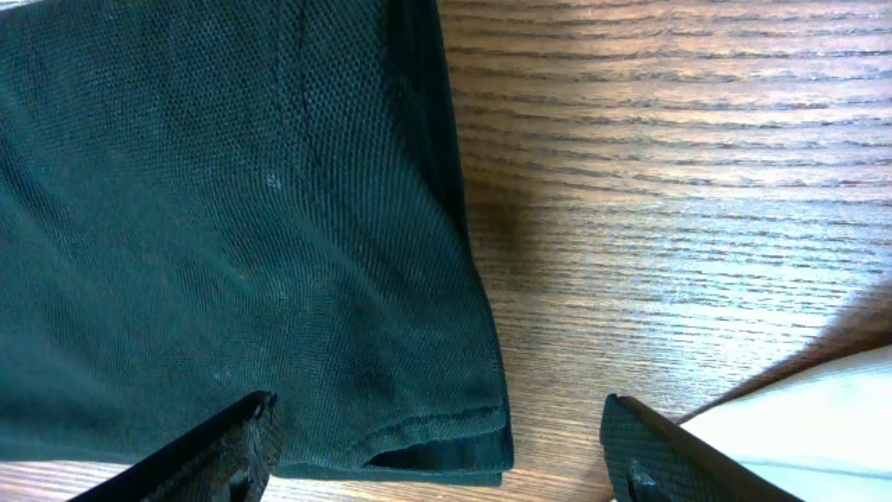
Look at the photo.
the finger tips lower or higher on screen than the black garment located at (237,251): lower
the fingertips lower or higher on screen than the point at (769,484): higher
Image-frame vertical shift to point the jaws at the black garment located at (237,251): up
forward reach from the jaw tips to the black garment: 1.1in
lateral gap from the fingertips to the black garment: 2.0in to the left
